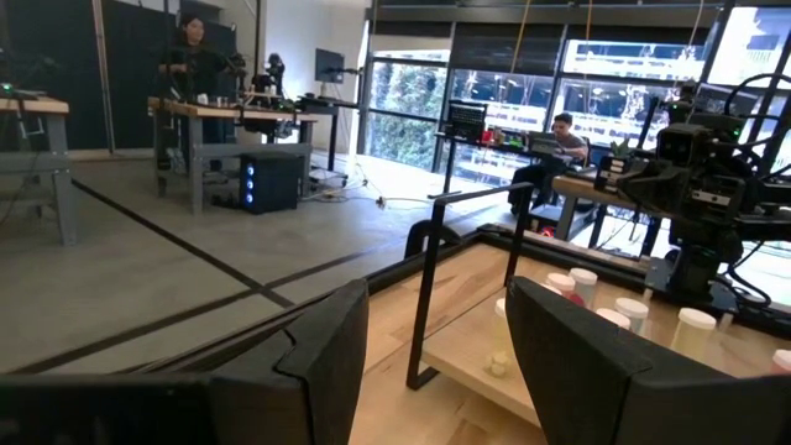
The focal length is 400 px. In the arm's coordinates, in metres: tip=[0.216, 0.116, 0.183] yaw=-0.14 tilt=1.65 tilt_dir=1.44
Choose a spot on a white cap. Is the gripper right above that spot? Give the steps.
White cap: at (693, 317)
Going straight down, the gripper lands: below the picture
Gap right in the picture ≈ 0.266 m
Gap up in the picture ≈ 0.215 m
Picture right, in the arm's axes = (cos(yaw), sin(yaw)) = (cos(-0.14), sin(-0.14)) = (0.990, -0.140)
Picture up, in the arm's axes = (-sin(yaw), cos(yaw)) = (0.140, 0.990)
Move = gap right × picture right + gap up × picture up = 0.266 × (0.990, -0.140) + 0.215 × (0.140, 0.990) = (0.293, 0.176) m
Target = tip + move = (0.216, 0.116) + (0.293, 0.176) = (0.509, 0.292) m
Distance to move = √(0.293² + 0.176²) = 0.342 m
Lined up (within 0.02 m)? 0.342 ≥ 0.02, so no
